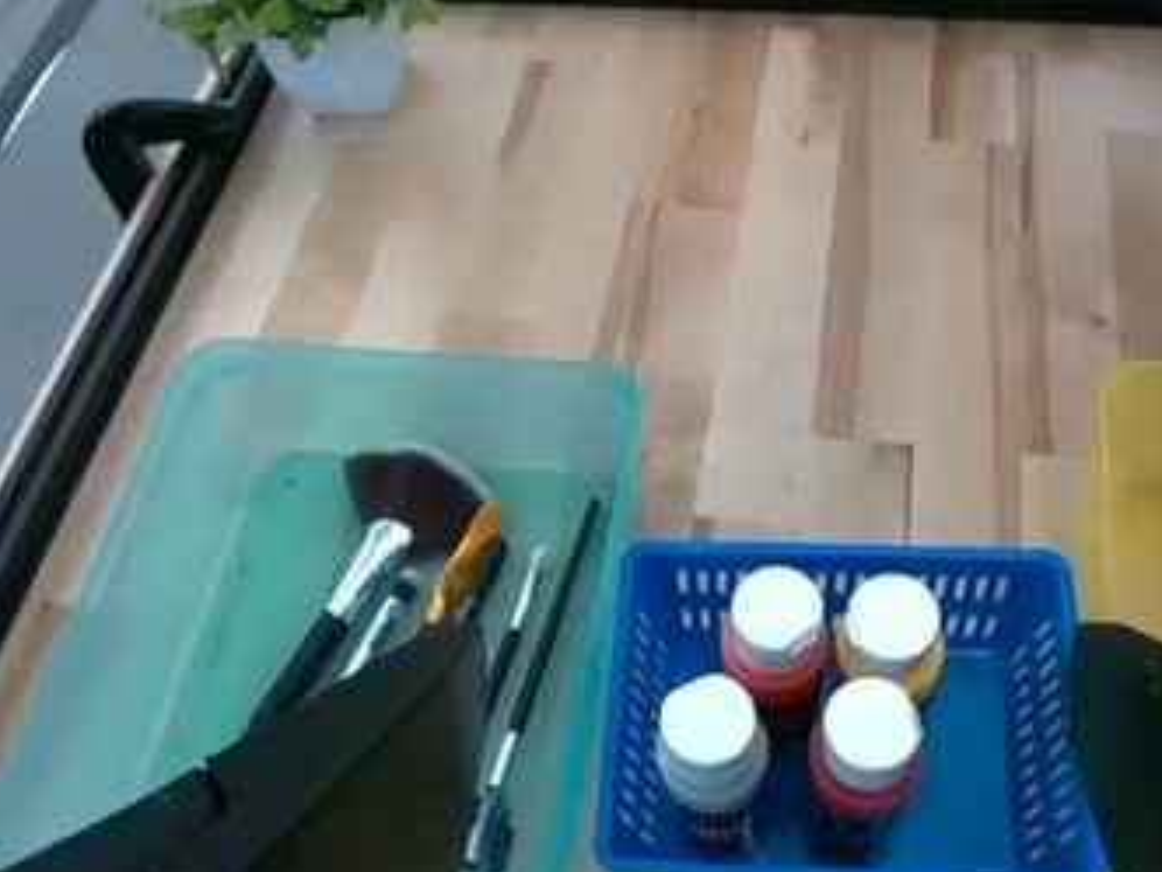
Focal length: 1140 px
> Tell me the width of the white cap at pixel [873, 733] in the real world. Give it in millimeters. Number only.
26
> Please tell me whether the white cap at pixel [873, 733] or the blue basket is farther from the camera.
blue basket
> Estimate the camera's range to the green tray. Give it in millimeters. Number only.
477
